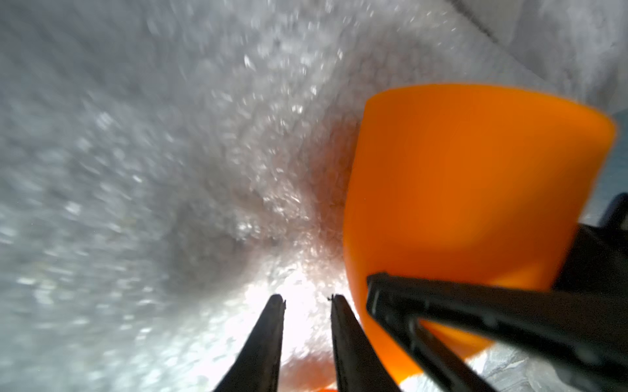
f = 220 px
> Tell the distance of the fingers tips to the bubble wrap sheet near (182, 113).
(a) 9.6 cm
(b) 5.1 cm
a
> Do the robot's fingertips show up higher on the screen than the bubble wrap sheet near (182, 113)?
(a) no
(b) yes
a
